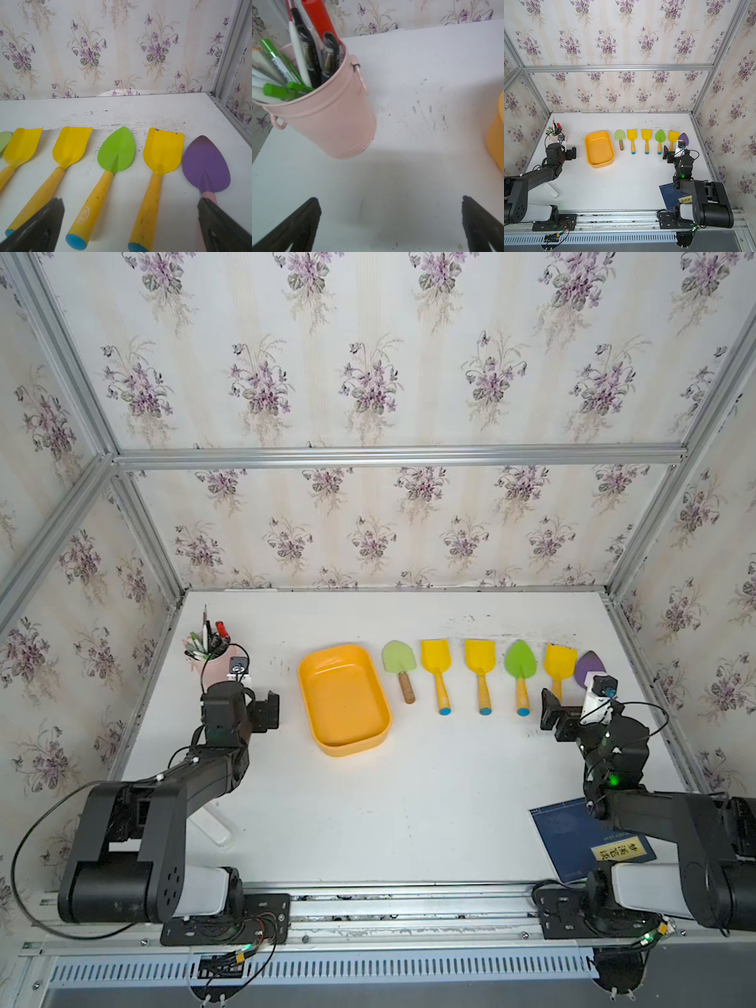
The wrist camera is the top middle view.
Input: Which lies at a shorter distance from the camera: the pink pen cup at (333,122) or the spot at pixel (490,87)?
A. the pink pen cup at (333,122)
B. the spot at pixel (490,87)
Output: A. the pink pen cup at (333,122)
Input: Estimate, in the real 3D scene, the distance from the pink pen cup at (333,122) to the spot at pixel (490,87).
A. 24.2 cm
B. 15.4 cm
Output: A. 24.2 cm
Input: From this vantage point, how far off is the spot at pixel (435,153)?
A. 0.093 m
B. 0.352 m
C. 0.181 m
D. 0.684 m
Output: C. 0.181 m
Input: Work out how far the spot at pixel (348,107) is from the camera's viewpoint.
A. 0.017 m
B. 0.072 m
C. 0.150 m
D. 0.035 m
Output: C. 0.150 m
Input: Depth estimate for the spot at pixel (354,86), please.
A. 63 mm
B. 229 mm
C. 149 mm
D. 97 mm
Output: C. 149 mm
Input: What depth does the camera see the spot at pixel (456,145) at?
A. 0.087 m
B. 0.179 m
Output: B. 0.179 m
